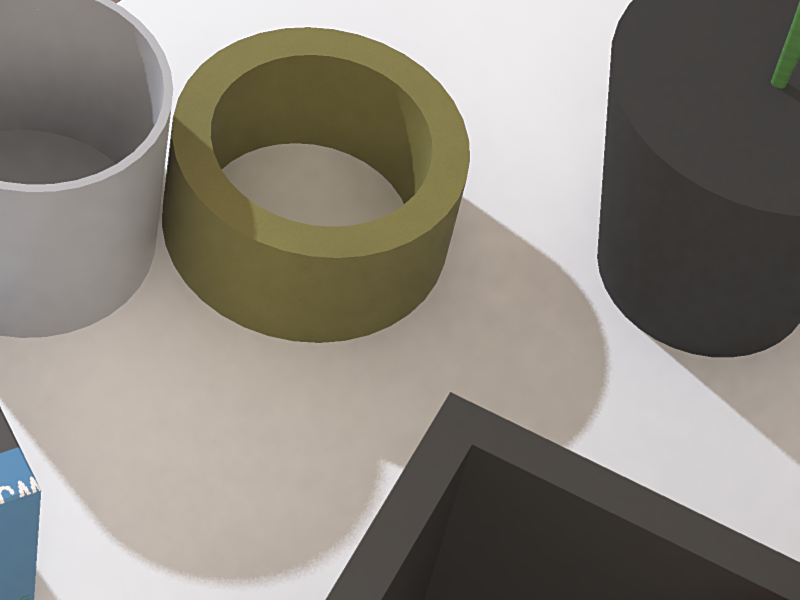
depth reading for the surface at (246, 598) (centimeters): 81.8
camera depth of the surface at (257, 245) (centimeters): 84.5
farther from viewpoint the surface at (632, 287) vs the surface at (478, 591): surface at (632, 287)
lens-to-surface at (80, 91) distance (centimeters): 89.3
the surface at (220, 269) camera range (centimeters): 86.5
